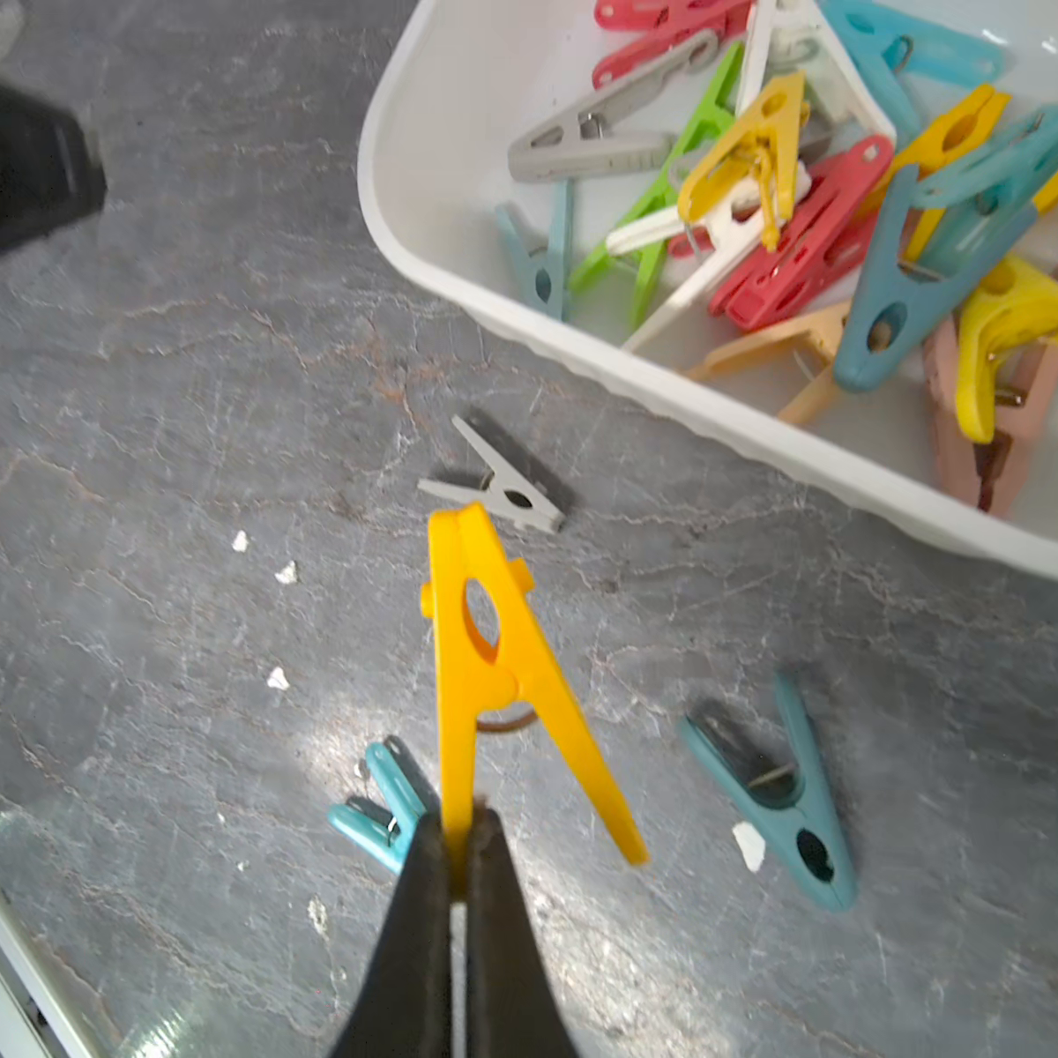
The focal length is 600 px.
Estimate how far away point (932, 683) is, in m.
0.17
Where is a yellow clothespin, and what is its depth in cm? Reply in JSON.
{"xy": [484, 674], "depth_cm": 8.7}
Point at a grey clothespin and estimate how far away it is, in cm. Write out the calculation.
Pixel: (572, 145)
Edge pixels: (604, 88), (650, 169)
Size in pixels = √((650 − 604)² + (169 − 88)²) = 93 px
Real size ≈ 3.2 cm
Depth = focal length × real size / size in pixels = 600 × 3.2 / 93 = 20.6 cm
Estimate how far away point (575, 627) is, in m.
0.21
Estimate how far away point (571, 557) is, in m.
0.21
